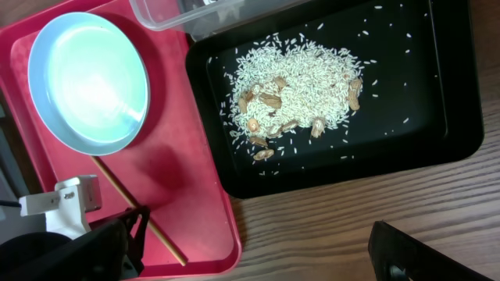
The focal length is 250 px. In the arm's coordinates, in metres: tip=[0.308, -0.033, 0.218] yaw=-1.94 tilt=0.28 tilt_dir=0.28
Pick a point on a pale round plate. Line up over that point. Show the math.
Pale round plate: at (89, 85)
Where the gripper would land: (280, 132)
Offset right in the image ≈ -0.266 m
Offset up in the image ≈ 0.056 m
Image right, in the arm's axes = (cos(yaw), sin(yaw)) = (cos(-1.94), sin(-1.94)) = (-0.361, -0.933)
Image up, in the arm's axes = (-sin(yaw), cos(yaw)) = (0.933, -0.361)
Move = offset right × image right + offset up × image up = -0.266 × (-0.361, -0.933) + 0.056 × (0.933, -0.361) = (0.148, 0.228) m
Target = tip + move = (0.308, -0.033) + (0.148, 0.228) = (0.456, 0.195) m
Distance to move = √(0.148² + 0.228²) = 0.272 m
Lined up before moving (within 0.02 m)? 0.272 ≥ 0.02, so no
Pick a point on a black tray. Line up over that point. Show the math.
Black tray: at (438, 137)
Where the gripper would land: (280, 132)
Offset right in the image ≈ 0.175 m
Offset up in the image ≈ 0.000 m
Image right, in the arm's axes = (cos(yaw), sin(yaw)) = (cos(-1.94), sin(-1.94)) = (-0.361, -0.933)
Image up, in the arm's axes = (-sin(yaw), cos(yaw)) = (0.933, -0.361)
Move = offset right × image right + offset up × image up = 0.175 × (-0.361, -0.933) + 0.000 × (0.933, -0.361) = (-0.063, -0.163) m
Target = tip + move = (0.308, -0.033) + (-0.063, -0.163) = (0.245, -0.196) m
Distance to move = √((-0.063)² + (-0.163)²) = 0.175 m
Lined up before moving (within 0.02 m)? 0.175 ≥ 0.02, so no
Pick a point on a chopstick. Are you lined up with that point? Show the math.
Chopstick: at (112, 178)
Where the gripper would land: (280, 132)
Offset right in the image ≈ -0.248 m
Offset up in the image ≈ -0.081 m
Image right, in the arm's axes = (cos(yaw), sin(yaw)) = (cos(-1.94), sin(-1.94)) = (-0.361, -0.933)
Image up, in the arm's axes = (-sin(yaw), cos(yaw)) = (0.933, -0.361)
Move = offset right × image right + offset up × image up = -0.248 × (-0.361, -0.933) + (-0.081) × (0.933, -0.361) = (0.014, 0.261) m
Target = tip + move = (0.308, -0.033) + (0.014, 0.261) = (0.322, 0.228) m
Distance to move = √(0.014² + 0.261²) = 0.261 m
Lined up (within 0.02 m)? 0.261 ≥ 0.02, so no
